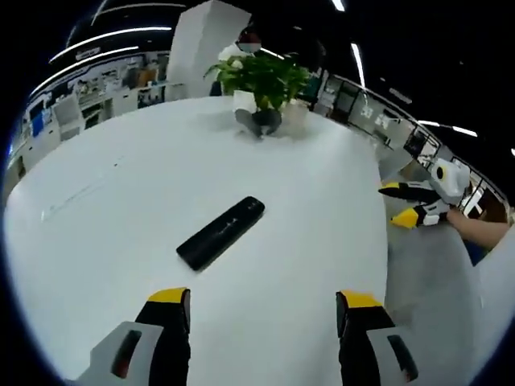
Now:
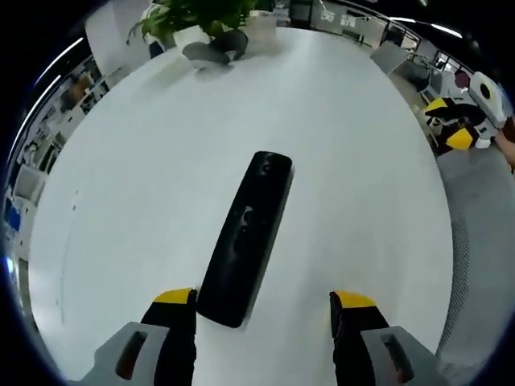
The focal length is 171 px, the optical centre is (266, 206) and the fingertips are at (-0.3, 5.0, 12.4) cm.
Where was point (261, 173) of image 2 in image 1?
[247, 207]
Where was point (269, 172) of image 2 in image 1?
[251, 208]
